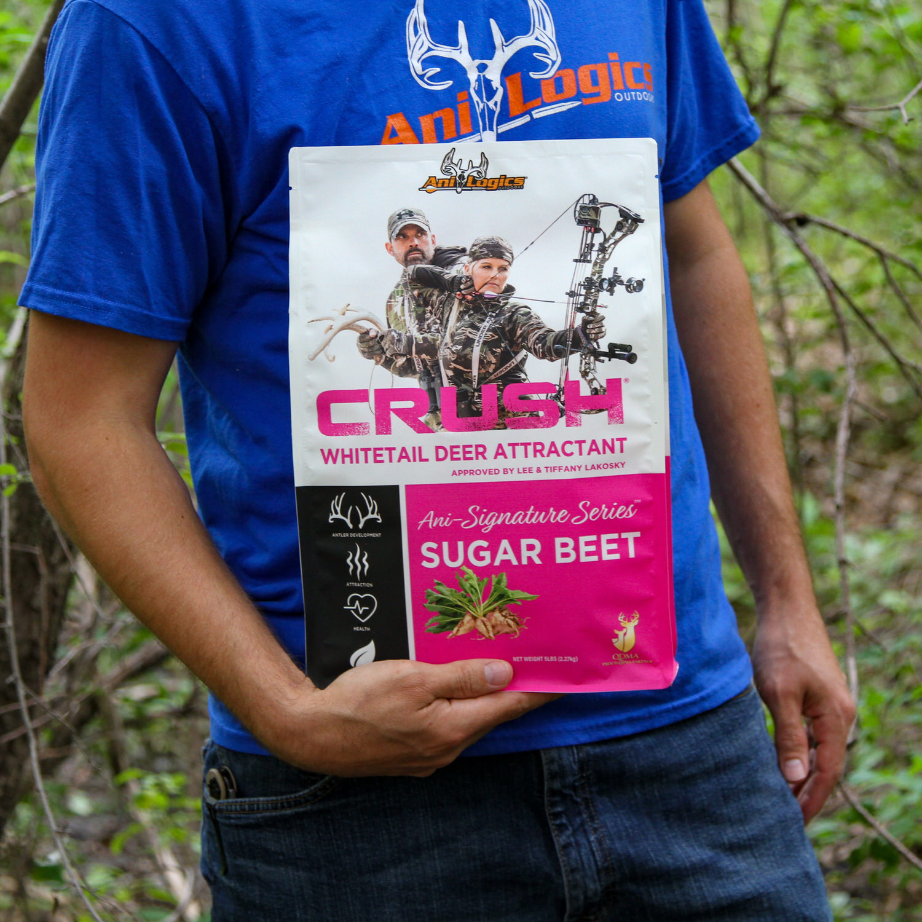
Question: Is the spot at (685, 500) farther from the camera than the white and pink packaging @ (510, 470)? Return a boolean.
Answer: True

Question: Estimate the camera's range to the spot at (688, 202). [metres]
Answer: 1.180

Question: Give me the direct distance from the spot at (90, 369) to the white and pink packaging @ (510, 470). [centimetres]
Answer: 29.6

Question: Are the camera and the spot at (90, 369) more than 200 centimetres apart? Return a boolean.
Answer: False

